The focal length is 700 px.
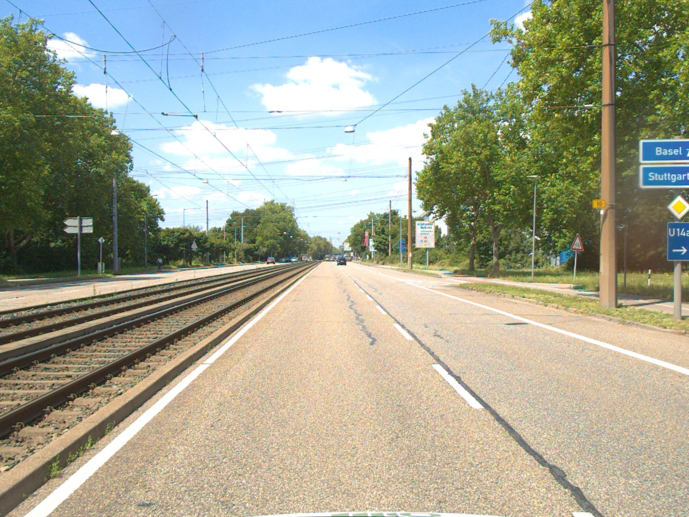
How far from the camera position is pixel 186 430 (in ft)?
19.7

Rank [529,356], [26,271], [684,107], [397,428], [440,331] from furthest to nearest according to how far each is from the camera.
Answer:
[26,271]
[684,107]
[440,331]
[529,356]
[397,428]

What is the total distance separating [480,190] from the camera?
5309 centimetres

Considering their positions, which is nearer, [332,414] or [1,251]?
[332,414]

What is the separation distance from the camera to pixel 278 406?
23.3ft

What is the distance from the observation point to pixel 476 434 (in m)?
6.14

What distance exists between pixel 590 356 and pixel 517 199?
38.0m

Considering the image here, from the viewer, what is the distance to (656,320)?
16.3m

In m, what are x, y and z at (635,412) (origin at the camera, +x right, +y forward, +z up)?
(2.95, 7.05, -1.49)

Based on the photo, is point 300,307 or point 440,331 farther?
point 300,307

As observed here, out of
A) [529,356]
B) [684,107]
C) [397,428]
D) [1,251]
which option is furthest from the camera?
[1,251]

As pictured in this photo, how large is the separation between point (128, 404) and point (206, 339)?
6.53m

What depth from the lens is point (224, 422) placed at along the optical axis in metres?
6.47

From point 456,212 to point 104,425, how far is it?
57.4 m

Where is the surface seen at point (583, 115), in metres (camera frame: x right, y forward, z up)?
(8.07, 23.37, 4.60)

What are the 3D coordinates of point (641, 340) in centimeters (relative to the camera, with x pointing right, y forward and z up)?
(571, 1332, -150)

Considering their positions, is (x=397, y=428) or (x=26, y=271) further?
(x=26, y=271)

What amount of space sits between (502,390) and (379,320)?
908cm

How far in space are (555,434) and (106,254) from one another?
76.6 m

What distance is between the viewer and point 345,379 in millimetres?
8627

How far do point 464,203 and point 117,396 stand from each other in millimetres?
61115

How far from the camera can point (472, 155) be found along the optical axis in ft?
159

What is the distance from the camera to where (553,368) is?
392 inches
